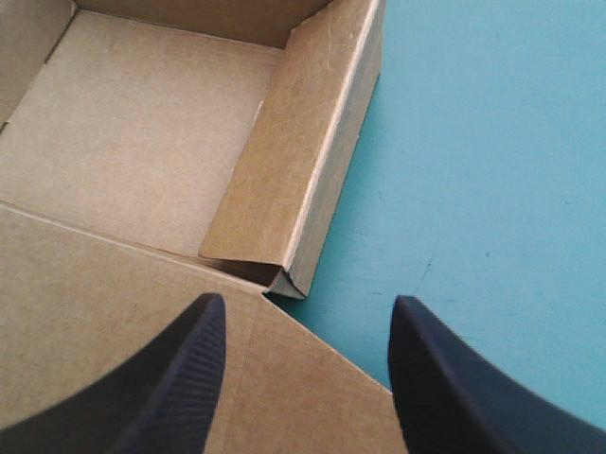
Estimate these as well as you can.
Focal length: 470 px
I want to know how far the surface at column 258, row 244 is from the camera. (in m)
about 0.239 m
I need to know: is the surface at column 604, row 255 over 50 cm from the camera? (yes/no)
no
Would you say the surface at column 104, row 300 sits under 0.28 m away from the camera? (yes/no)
yes
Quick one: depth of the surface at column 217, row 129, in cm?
about 35.4 cm
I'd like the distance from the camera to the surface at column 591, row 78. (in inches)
about 13.2 in
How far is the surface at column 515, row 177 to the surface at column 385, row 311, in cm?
about 12.7 cm
